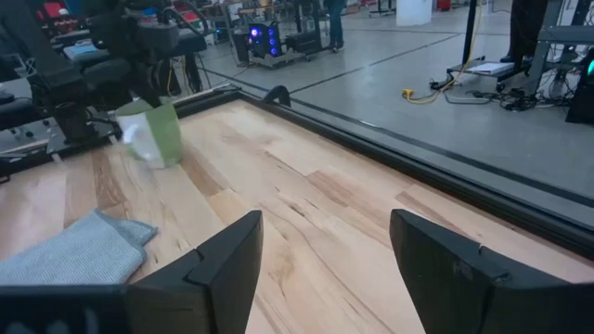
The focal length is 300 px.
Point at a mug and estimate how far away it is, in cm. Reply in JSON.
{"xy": [149, 125], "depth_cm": 47.3}
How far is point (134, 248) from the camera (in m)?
0.334
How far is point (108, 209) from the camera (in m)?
0.433
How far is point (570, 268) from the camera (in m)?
0.252
